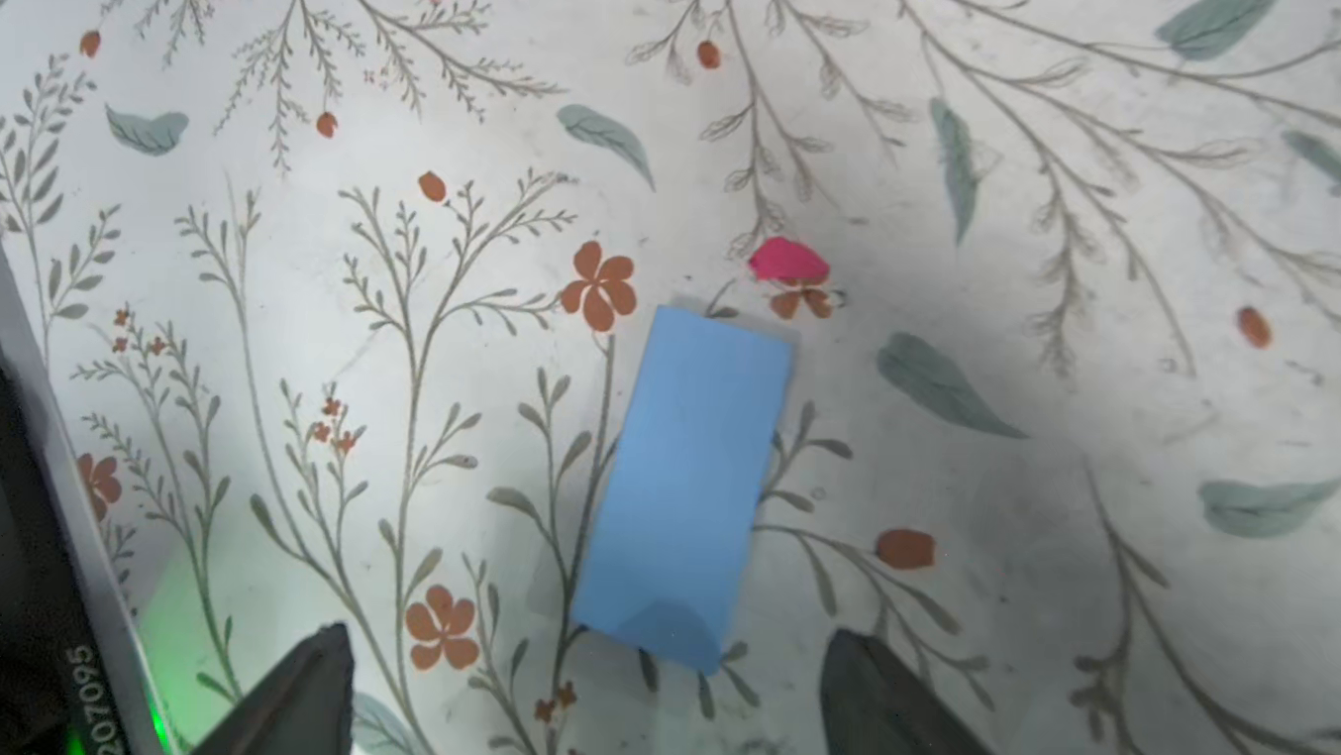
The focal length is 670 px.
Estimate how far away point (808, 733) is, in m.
0.127
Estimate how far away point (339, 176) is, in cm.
17.6
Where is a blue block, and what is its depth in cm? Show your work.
Location: (668, 548)
Opposite edges: (612, 470), (754, 508)
Size in pixels = √((754 − 612)² + (508 − 470)²) = 147 px
Physical size ≈ 2.8 cm
Depth = focal length × physical size ÷ size in pixels = 670 × 2.8 ÷ 147 = 12.8 cm
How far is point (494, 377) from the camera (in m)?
0.155
